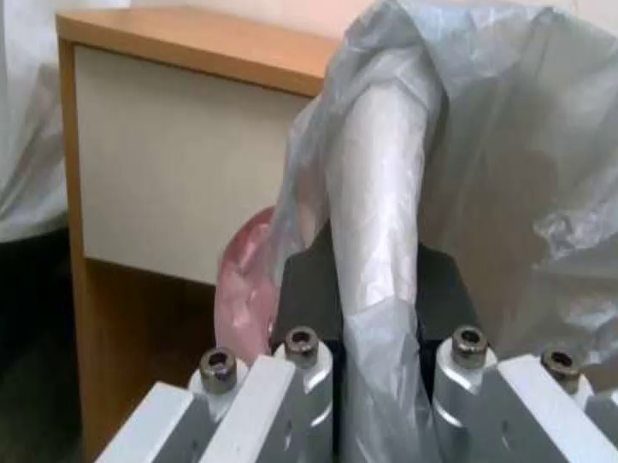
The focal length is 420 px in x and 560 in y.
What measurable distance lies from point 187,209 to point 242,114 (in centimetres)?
8.7

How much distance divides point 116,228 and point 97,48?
123 millimetres

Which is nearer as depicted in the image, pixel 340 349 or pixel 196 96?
pixel 340 349

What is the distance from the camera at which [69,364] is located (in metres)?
0.681

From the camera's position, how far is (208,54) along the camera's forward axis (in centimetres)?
31.8

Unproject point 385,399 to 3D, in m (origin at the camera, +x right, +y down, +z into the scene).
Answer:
(0.017, 0.028, 0.092)

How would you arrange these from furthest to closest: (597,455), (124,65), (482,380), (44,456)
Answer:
(44,456), (124,65), (482,380), (597,455)

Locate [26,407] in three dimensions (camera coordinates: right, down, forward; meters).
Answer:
(-0.408, 0.190, 0.613)

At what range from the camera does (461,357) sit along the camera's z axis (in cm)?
9.2

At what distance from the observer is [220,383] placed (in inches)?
3.64

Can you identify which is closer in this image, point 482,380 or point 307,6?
point 482,380

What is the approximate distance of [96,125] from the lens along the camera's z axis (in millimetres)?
368

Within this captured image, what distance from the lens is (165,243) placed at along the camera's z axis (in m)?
0.399

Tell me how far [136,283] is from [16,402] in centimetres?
25.8

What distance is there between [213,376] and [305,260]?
0.041 m

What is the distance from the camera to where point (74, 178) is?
38.6cm

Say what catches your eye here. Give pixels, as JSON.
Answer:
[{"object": "trash can", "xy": [376, 179]}]

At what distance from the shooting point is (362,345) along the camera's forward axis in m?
0.098
